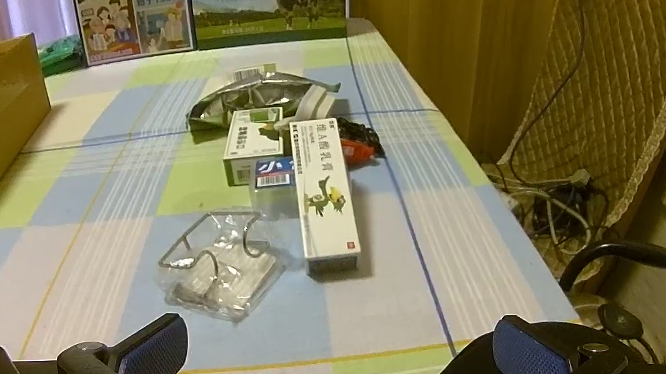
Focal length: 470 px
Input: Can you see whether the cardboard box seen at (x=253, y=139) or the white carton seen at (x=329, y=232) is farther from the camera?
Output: the cardboard box
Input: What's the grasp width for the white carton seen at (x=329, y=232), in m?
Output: 0.040 metres
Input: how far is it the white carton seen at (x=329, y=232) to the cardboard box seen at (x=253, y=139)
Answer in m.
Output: 0.170 metres
